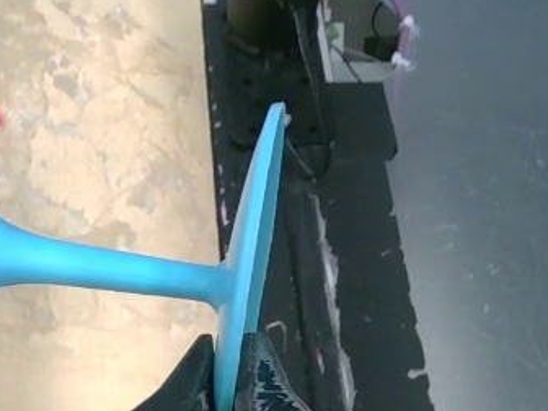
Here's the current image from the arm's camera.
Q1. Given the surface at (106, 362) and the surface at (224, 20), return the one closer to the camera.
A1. surface at (106, 362)

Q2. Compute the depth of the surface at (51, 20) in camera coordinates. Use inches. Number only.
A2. 19.8

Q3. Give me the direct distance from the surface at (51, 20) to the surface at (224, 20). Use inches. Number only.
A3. 4.8

